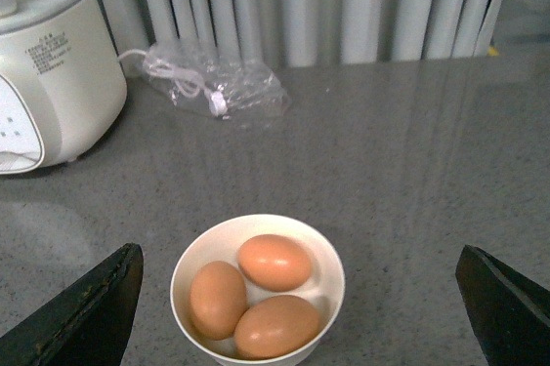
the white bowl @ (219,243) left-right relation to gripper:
left
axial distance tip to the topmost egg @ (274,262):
5.2 inches
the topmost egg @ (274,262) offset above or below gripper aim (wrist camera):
down 5.0 inches
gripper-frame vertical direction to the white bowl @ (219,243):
down
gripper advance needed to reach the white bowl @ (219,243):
6.0 inches
